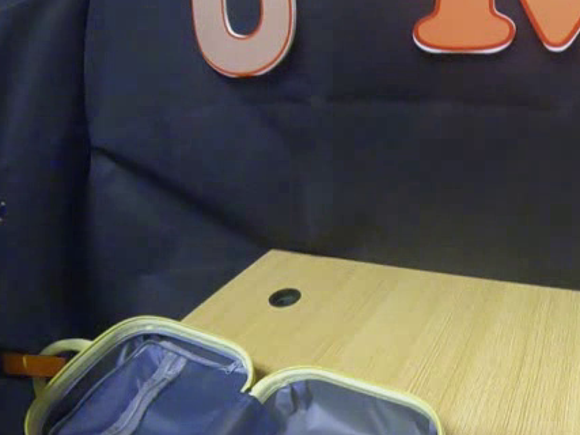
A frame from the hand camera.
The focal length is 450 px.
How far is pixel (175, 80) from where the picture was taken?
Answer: 76.5 cm
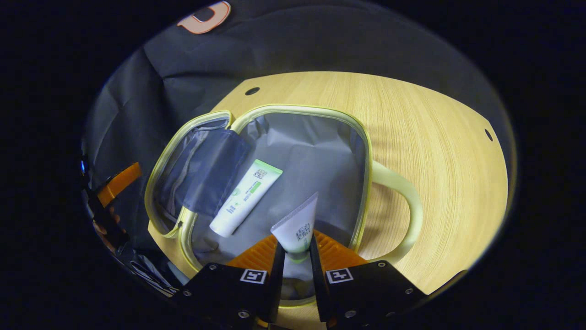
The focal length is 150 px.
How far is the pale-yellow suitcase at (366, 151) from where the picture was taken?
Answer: 14.8 cm
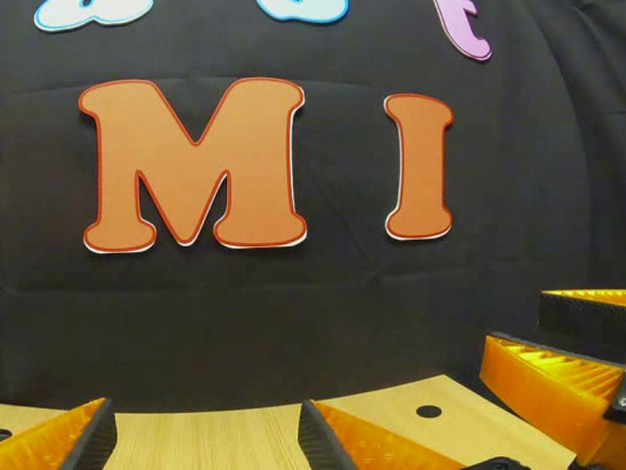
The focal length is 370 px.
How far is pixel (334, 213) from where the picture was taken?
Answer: 67.8 cm
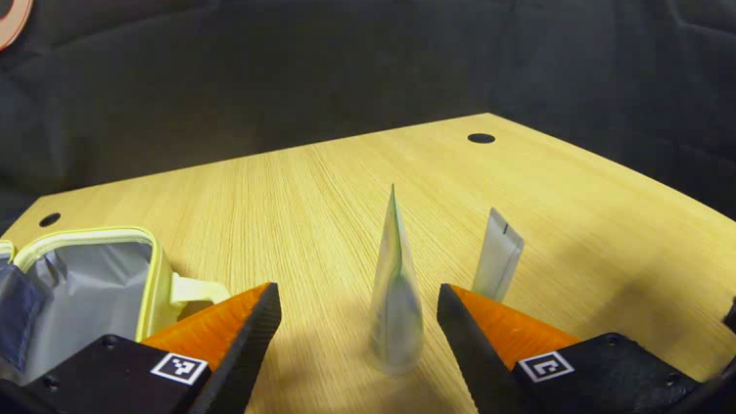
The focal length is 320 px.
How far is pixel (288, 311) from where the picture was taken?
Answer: 8.4 cm
